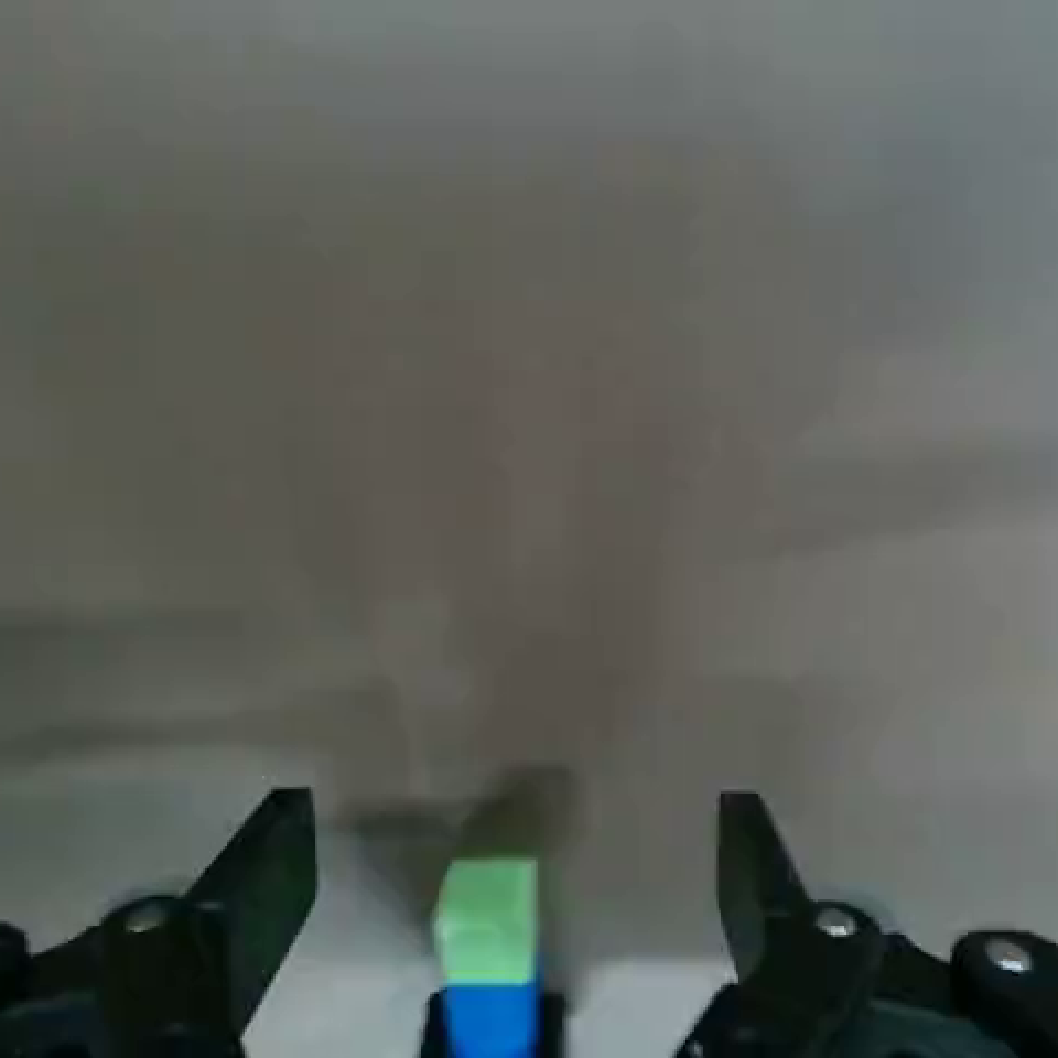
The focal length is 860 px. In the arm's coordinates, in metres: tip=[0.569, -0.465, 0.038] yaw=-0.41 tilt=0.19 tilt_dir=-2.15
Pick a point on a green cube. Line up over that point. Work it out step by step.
Green cube: at (488, 915)
Where the gripper would land: (537, 712)
Error right in the image ≈ -0.009 m
Error up in the image ≈ -0.034 m
Image right, in the arm's axes = (cos(yaw), sin(yaw)) = (cos(-0.41), sin(-0.41)) = (0.917, -0.399)
Image up, in the arm's axes = (-sin(yaw), cos(yaw)) = (0.399, 0.917)
Move = error right * image right + error up * image up = -0.009 * (0.917, -0.399) + (-0.034) * (0.399, 0.917) = (-0.022, -0.028) m
Goal = tip + move = (0.569, -0.465) + (-0.022, -0.028) = (0.547, -0.493) m
Distance to move = sqrt((-0.022)^2 + (-0.028)^2) = 0.036 m
Lined up before the move (within 0.02 m)? 0.036 >= 0.02, so no
